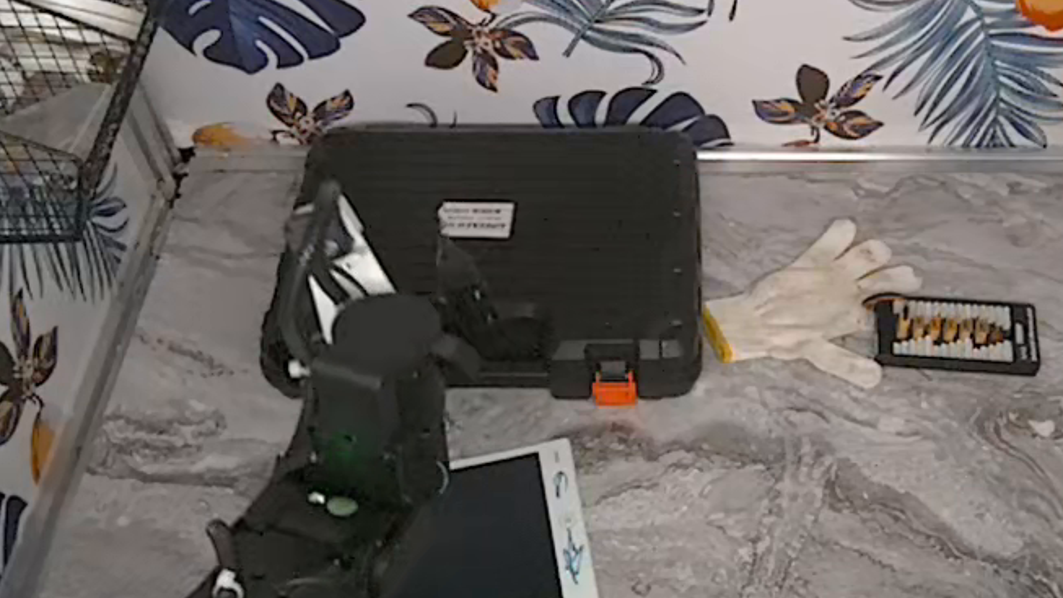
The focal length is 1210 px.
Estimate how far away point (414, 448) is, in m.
0.659
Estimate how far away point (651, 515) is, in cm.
99.1
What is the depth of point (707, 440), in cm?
103.7
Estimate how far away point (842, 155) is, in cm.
129.0
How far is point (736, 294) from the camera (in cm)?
113.1
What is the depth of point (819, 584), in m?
0.953
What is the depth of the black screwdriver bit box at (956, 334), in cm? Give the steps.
Opposite edges: (869, 329), (1042, 340)
Real span ≈ 15.2 cm
Apparent span = √((1042 − 869)² + (340 − 329)²) = 173 px
Depth = focal length × real span / apparent span = 1210 × 15.2 / 173 = 106.3 cm
